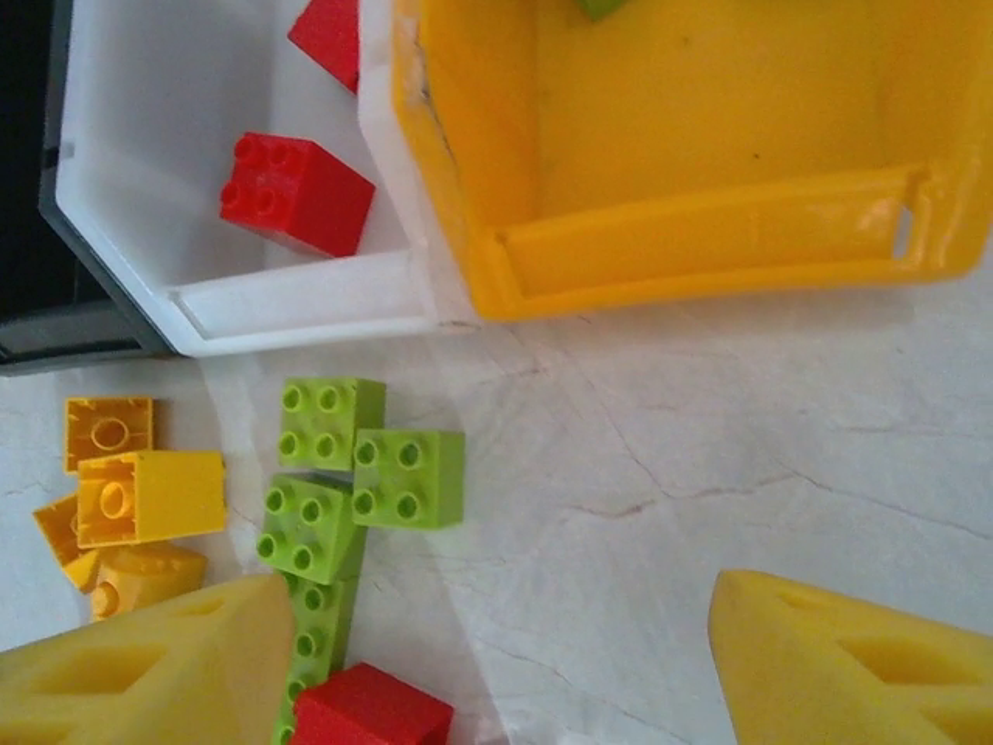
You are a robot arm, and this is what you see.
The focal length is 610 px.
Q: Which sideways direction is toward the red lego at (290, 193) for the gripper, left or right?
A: Left.
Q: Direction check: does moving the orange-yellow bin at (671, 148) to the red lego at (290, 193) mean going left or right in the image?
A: Left.
